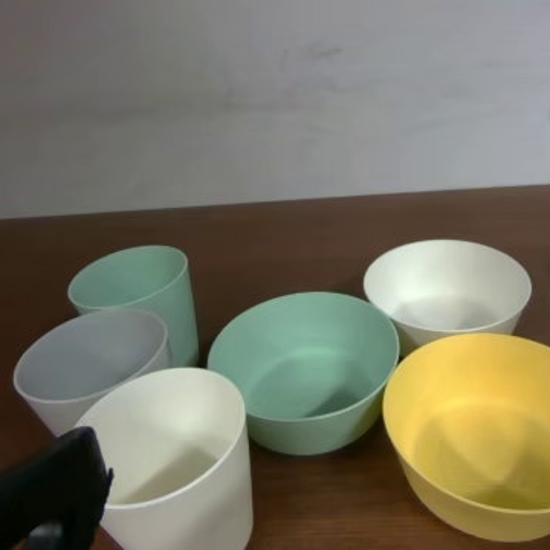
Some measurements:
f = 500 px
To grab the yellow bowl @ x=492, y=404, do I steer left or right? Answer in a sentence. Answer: For alignment with the yellow bowl @ x=492, y=404, the direction of travel is right.
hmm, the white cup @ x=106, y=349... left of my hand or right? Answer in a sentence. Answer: To grasp the white cup @ x=106, y=349, the jaws have to slide left.
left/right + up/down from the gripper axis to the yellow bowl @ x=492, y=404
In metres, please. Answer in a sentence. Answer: The alignment correction needed for the yellow bowl @ x=492, y=404 in the gripper's frame is 0.093 metres to the right and 0.139 metres down.
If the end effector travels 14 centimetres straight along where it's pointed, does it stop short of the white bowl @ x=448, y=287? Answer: Yes
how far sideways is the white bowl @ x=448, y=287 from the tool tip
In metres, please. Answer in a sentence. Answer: Compared with the fingertips, the white bowl @ x=448, y=287 sits off to the side by 0.085 metres to the right.
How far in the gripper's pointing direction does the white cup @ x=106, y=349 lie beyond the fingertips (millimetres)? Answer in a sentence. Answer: The along-axis distance from the fingertips to the white cup @ x=106, y=349 works out to 177 millimetres.
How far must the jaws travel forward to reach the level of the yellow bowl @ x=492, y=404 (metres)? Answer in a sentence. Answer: In the gripper's forward direction, the gap from the tips to the yellow bowl @ x=492, y=404 measures 0.176 metres.
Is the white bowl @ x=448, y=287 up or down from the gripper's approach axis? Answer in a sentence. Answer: In the gripper's own frame, pointing straight at the white bowl @ x=448, y=287 requires the gripper to move down.
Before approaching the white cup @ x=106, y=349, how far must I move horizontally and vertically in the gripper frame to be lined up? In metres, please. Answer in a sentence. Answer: Aligning the claw with the white cup @ x=106, y=349 in the end effector's frame takes 0.145 metres to the left and 0.099 metres down.
